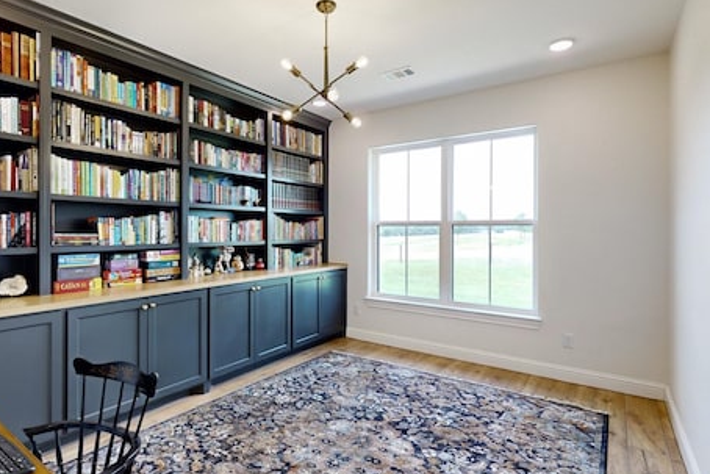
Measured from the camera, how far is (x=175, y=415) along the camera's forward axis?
2777 millimetres

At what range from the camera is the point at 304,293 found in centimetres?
419

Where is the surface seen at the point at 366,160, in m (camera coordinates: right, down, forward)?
(0.12, -0.89, 4.70)

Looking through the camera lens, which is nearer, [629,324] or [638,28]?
[638,28]

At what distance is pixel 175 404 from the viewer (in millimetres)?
2989

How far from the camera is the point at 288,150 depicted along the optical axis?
442 cm

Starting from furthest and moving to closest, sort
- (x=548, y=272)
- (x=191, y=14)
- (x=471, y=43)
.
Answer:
(x=548, y=272)
(x=471, y=43)
(x=191, y=14)

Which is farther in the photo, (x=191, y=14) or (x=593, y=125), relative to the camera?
(x=593, y=125)

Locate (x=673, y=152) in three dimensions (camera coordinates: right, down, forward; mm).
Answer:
(2248, -603, 3002)

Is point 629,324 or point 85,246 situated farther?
point 629,324

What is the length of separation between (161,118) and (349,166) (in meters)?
2.23

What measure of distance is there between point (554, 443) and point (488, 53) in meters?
2.72

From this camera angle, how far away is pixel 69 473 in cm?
207

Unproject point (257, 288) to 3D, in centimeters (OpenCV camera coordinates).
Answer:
(-88, 46, 362)

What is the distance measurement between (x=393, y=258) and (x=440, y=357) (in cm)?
116

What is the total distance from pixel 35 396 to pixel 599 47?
435cm

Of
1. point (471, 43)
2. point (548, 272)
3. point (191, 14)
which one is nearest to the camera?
point (191, 14)

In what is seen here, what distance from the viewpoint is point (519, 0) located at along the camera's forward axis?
2433 mm

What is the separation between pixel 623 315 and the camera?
3.38 m

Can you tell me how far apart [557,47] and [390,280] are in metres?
2.73

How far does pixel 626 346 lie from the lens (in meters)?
3.37

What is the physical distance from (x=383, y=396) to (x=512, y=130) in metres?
2.63

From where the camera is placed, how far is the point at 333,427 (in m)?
2.64
